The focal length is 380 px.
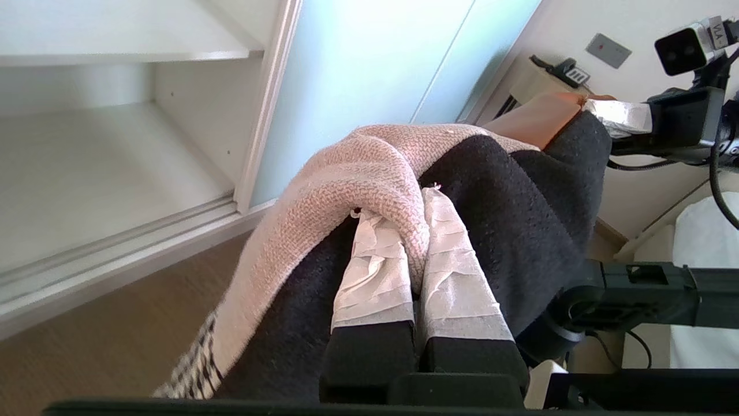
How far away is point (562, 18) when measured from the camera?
1.932 metres

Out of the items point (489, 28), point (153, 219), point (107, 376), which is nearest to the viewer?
point (107, 376)

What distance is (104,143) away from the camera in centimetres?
112.8

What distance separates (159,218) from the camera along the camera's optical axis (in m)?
1.084

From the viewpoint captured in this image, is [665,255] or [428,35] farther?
[665,255]

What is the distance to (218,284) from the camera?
3.446 feet

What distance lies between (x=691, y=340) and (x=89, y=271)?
163.5 cm

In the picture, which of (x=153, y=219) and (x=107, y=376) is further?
(x=153, y=219)

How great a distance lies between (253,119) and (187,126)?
412 millimetres

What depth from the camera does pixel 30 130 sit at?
3.339 feet

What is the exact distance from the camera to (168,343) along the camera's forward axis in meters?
0.891

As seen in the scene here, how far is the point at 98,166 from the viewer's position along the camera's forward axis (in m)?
1.084

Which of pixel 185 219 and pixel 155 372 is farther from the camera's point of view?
pixel 185 219

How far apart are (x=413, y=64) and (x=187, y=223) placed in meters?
0.882

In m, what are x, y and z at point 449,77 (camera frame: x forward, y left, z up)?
(1.649, -0.350, 0.602)

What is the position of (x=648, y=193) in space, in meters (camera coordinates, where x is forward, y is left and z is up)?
(1.895, -1.415, 0.108)

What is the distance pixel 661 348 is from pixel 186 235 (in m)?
1.440

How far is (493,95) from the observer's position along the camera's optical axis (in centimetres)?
225.8

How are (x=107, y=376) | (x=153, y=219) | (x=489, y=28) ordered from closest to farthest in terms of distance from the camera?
(x=107, y=376), (x=153, y=219), (x=489, y=28)

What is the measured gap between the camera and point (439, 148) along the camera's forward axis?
0.161 metres

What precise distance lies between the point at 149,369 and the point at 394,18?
103.6cm

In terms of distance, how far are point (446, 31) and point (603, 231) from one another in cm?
147.2

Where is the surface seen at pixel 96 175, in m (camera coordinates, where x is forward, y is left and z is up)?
(1.065, 0.776, 0.112)
